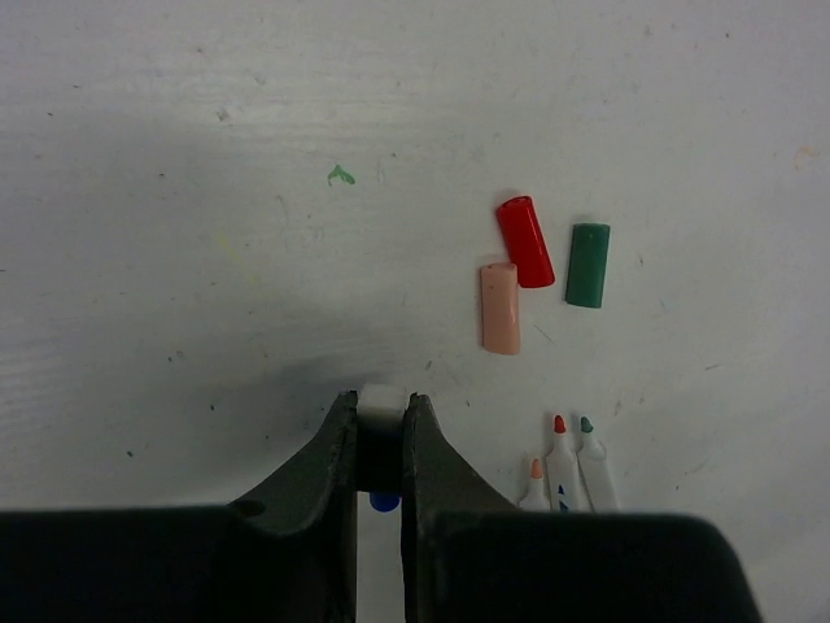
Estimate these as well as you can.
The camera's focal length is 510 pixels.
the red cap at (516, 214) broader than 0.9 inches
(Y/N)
N.
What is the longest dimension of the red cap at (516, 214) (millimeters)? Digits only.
32
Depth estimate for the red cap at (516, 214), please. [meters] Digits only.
0.17
